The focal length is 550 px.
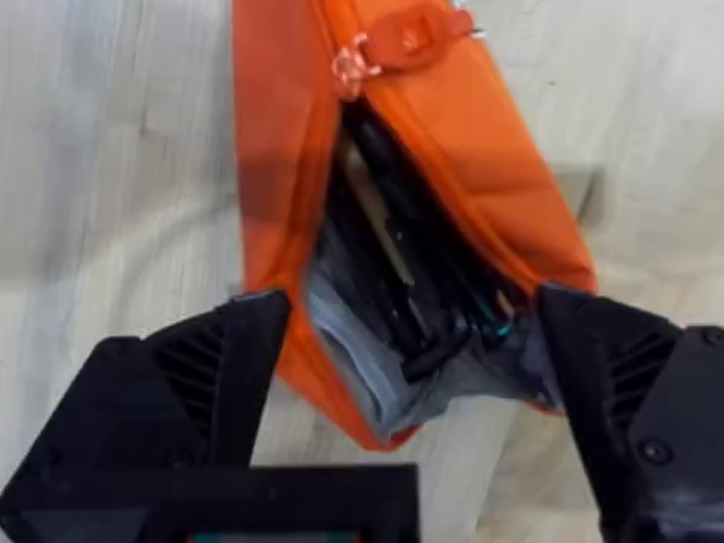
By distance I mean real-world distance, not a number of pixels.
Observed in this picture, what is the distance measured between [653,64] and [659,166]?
0.047 m

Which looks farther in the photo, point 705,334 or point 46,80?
point 46,80

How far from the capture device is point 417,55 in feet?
0.630

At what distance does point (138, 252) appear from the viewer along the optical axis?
0.910 ft

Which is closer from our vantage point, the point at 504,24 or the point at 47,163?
the point at 504,24

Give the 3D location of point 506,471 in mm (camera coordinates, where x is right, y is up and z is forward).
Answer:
(79, -109, 297)

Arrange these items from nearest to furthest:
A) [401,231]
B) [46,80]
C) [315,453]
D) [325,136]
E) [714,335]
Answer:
[714,335] < [325,136] < [401,231] < [46,80] < [315,453]

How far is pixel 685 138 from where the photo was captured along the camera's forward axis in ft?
0.813

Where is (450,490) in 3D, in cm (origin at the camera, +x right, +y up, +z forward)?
(4.9, -12.1, 30.2)

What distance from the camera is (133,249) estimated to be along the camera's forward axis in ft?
0.909

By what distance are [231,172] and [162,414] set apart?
0.533 ft

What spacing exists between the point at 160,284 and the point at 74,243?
44 millimetres

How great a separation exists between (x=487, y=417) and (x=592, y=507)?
0.083 m

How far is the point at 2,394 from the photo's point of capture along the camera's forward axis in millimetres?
300

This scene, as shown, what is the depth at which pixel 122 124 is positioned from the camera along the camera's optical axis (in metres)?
0.262

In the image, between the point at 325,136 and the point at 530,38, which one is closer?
the point at 325,136

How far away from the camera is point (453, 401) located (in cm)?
28.8

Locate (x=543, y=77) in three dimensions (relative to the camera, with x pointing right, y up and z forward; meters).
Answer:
(0.083, 0.089, 0.245)

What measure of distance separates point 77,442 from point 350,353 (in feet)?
0.455

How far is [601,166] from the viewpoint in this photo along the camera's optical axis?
25.4 centimetres

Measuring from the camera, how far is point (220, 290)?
0.280 meters

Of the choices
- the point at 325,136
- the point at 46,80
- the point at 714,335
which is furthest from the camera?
the point at 46,80

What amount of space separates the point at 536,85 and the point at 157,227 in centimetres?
19.0
